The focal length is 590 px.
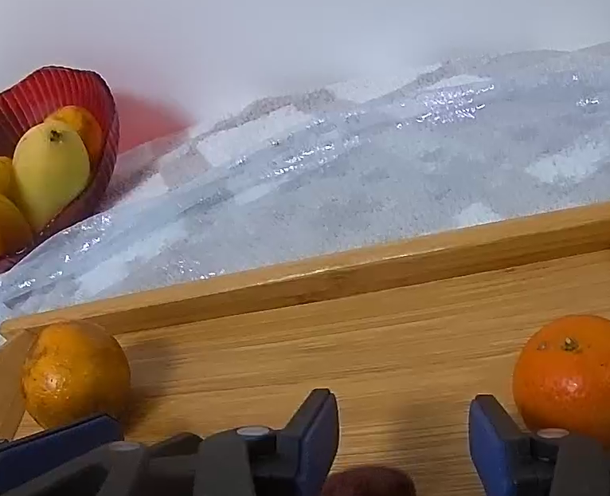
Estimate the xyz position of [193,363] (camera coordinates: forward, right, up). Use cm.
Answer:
(27.1, -5.3, -5.3)

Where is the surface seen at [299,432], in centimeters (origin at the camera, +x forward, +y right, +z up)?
(11.0, -0.2, -3.5)

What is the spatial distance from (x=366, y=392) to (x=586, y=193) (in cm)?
15.3

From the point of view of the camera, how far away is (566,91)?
1.191 feet

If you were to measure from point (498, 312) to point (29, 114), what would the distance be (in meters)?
0.552

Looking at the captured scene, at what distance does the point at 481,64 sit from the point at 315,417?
0.440 m

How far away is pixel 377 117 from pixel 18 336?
11.39 inches

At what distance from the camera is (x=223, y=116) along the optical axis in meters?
0.624

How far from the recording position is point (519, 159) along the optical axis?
318 millimetres

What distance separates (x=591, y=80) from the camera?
0.361 metres

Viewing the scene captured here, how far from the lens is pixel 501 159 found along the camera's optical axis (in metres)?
0.325

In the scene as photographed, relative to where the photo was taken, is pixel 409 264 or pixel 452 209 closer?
pixel 409 264

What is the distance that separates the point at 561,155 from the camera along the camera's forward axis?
30.6 cm

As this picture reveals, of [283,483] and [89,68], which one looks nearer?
[283,483]

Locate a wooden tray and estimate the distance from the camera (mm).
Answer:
(381, 263), 250 mm

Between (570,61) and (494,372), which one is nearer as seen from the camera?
(494,372)

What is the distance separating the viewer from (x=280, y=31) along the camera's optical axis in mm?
552

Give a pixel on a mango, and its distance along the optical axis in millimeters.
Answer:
(52, 175), 464 millimeters

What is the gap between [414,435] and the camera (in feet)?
0.642

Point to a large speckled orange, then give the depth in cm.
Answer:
(76, 372), 23.4 cm

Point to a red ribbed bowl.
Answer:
[94,96]

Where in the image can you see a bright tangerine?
(581, 379)
